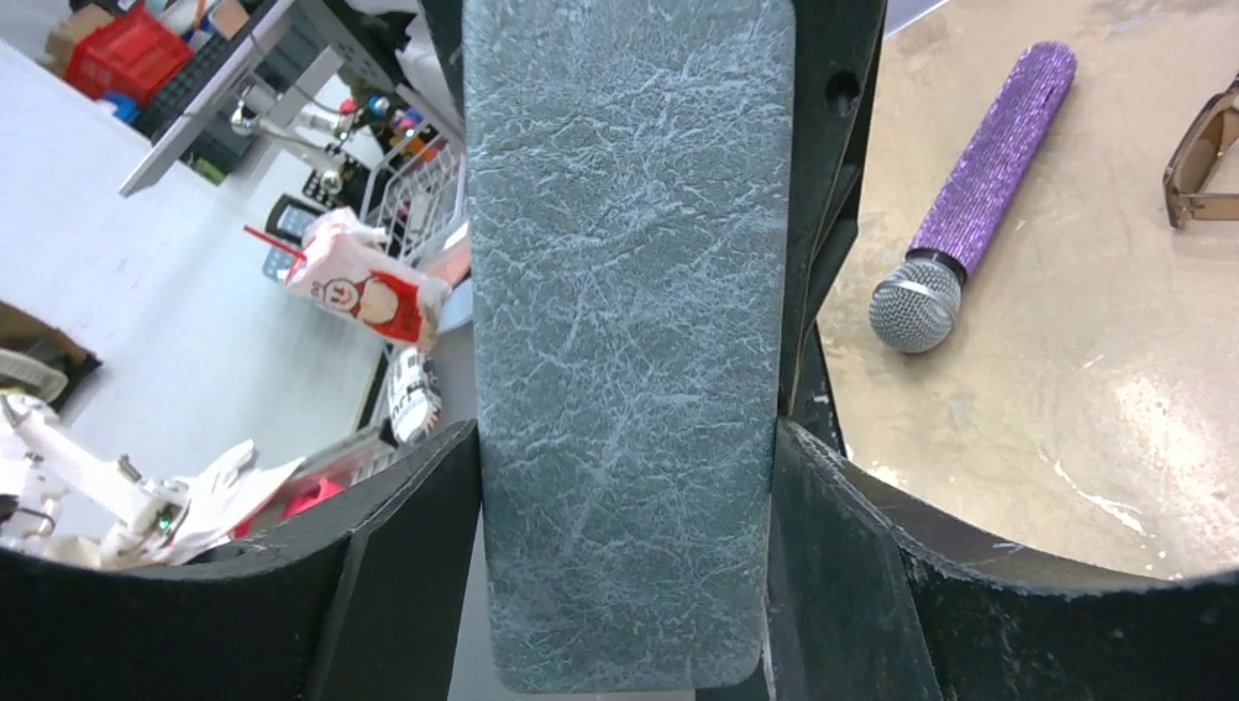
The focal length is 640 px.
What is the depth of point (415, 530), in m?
0.10
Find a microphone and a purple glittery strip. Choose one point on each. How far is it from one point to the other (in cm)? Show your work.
Microphone: at (913, 305), depth ≈ 36.9 cm
Purple glittery strip: at (957, 230), depth ≈ 39.0 cm
Difference across the image ≈ 6.1 cm
Depth difference = 39.0 − 36.9 = 2.1 cm
Straight-line distance = √(difference across the image² + depth difference²) = √(6.1² + 2.1²) = 6.5 cm
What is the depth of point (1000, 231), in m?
0.41
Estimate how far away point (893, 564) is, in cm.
7.7
